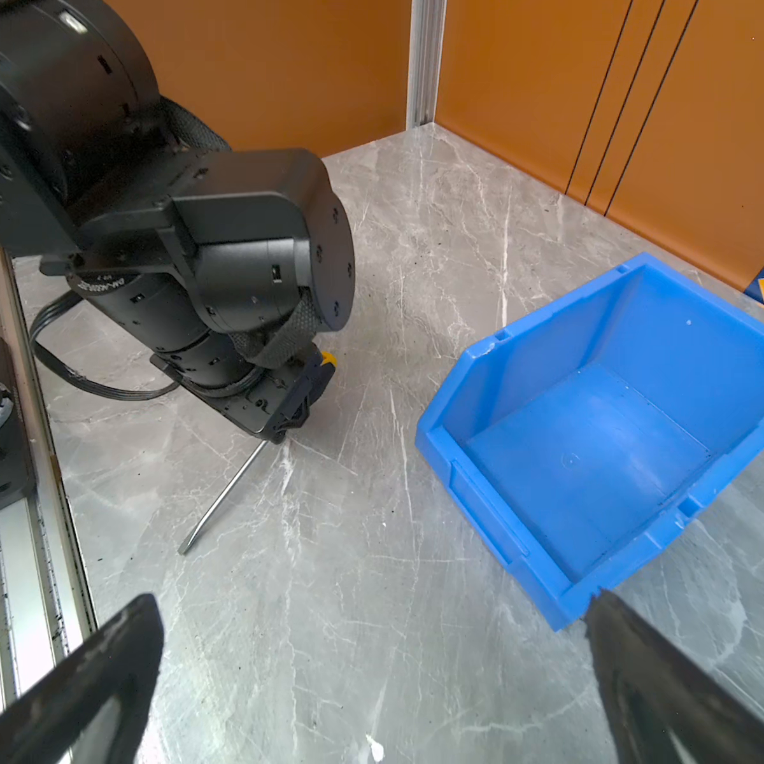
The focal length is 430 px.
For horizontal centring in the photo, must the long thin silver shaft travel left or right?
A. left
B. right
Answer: B
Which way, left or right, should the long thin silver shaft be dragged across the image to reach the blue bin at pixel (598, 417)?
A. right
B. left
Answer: A
